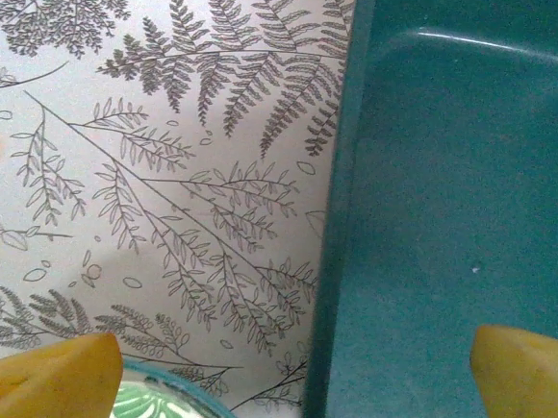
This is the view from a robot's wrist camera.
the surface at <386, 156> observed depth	17.3 centimetres
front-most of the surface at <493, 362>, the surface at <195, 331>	The surface at <493, 362>
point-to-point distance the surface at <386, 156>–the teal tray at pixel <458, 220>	4.5 centimetres
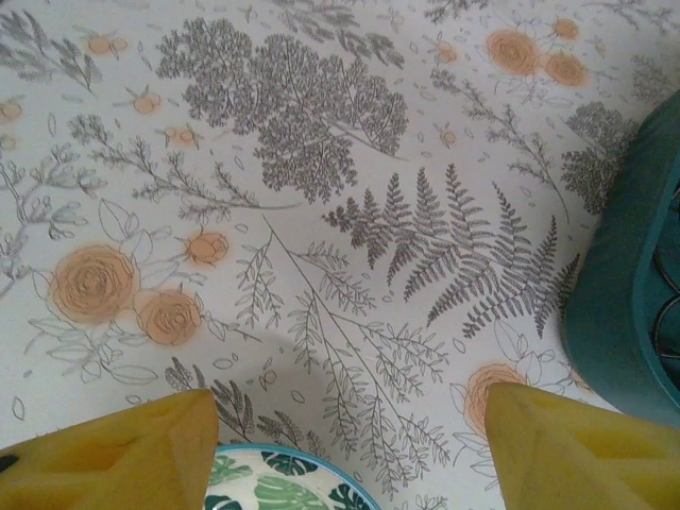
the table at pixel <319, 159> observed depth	24.2 centimetres
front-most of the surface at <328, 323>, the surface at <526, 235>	The surface at <328, 323>
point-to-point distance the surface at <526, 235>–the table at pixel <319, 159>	13.3 centimetres
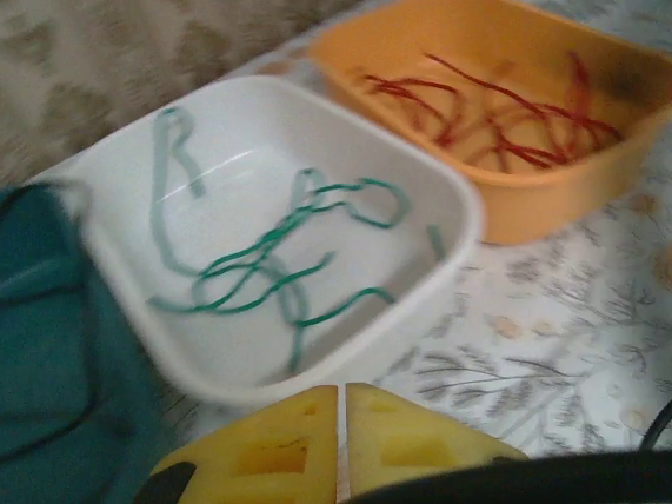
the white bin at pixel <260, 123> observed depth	35.4 centimetres
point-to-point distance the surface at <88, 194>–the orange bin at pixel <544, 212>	27.2 centimetres
